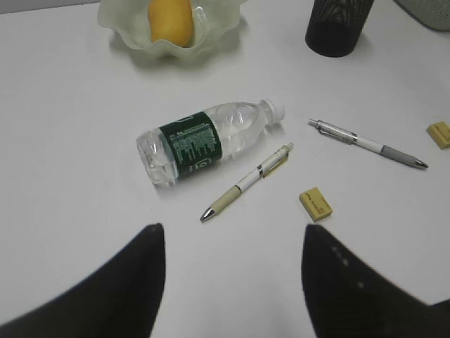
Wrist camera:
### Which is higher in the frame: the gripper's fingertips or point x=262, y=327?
the gripper's fingertips

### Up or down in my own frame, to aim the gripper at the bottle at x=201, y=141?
down

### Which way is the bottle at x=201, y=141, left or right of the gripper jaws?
left

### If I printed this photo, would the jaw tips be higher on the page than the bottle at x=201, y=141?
no

